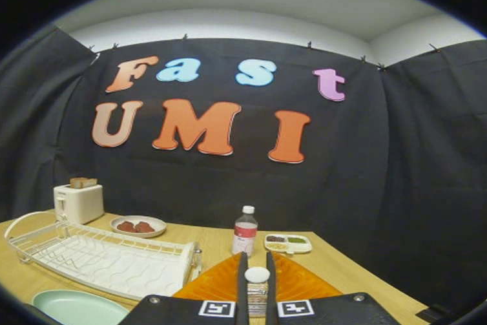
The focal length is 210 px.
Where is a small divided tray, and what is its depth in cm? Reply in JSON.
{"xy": [288, 242], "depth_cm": 66.5}
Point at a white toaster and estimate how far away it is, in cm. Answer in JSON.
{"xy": [79, 202], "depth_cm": 52.1}
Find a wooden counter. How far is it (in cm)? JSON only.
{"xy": [335, 267], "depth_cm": 50.8}
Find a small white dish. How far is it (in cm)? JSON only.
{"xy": [138, 226], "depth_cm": 62.9}
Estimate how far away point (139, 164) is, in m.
0.774
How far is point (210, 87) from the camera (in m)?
0.780
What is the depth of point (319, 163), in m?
0.837
